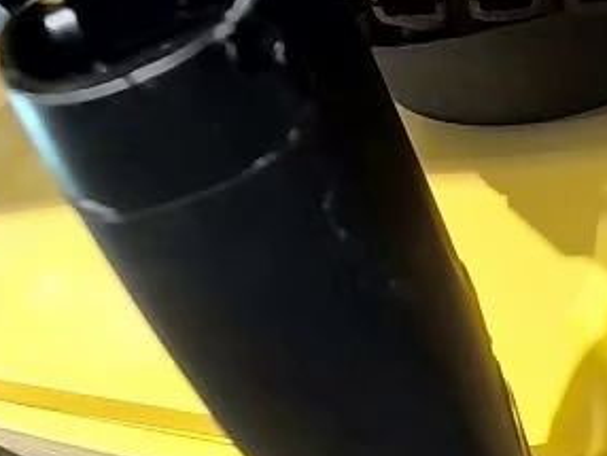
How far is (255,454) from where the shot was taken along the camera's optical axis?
0.235ft

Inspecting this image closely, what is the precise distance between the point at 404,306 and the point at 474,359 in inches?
0.51

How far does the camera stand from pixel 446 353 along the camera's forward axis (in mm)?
65

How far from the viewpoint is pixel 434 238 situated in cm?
6.4

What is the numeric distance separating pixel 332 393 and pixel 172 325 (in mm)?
16

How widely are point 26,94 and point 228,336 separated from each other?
0.026m

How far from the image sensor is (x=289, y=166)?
0.055 m

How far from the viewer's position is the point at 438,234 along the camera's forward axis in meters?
0.066

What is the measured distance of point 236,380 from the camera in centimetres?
6.4

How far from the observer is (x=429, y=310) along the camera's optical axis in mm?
63

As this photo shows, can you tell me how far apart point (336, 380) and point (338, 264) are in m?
0.012

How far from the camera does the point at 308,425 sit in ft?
0.215

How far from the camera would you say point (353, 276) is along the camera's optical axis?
0.059 meters

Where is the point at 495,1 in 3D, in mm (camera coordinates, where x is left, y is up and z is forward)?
(-33, 40, 108)

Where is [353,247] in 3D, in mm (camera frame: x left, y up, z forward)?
(-4, -2, 58)

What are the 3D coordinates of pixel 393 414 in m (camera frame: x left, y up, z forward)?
(-0.009, -0.019, 0.066)
